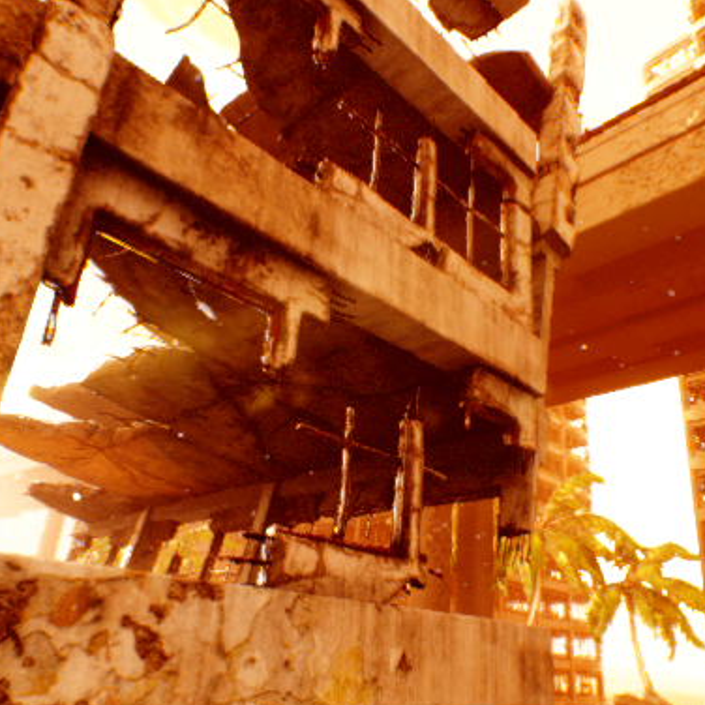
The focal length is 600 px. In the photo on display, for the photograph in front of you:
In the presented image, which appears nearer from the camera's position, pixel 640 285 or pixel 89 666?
pixel 89 666

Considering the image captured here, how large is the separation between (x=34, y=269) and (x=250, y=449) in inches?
253

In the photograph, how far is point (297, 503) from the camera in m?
9.71

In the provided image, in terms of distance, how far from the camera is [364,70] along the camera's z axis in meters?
6.81

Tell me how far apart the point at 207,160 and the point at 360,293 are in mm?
1482

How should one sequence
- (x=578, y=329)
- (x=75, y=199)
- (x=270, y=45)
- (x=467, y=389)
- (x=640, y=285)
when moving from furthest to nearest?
(x=578, y=329), (x=640, y=285), (x=270, y=45), (x=467, y=389), (x=75, y=199)

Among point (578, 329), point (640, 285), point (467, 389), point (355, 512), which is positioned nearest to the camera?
point (467, 389)

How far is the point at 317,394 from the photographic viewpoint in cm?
733

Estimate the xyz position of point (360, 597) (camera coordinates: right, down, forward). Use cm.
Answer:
(6, 172, 406)

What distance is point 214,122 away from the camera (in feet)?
14.1

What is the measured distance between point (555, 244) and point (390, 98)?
10.1 ft

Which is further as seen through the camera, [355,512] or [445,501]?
[355,512]

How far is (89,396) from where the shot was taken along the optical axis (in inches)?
649

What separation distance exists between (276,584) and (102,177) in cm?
267

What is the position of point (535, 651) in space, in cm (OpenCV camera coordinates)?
(162, 266, 505)

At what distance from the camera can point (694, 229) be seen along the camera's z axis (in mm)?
19139

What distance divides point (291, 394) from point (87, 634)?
4.77 meters

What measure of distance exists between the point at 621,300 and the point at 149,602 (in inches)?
841

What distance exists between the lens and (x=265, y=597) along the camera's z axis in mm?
3483

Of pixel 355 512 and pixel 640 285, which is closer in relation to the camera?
pixel 355 512

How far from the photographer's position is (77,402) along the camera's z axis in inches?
670

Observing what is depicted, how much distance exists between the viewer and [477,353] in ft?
18.7

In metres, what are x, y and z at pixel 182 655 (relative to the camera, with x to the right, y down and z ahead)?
(-0.89, 1.60, 3.07)
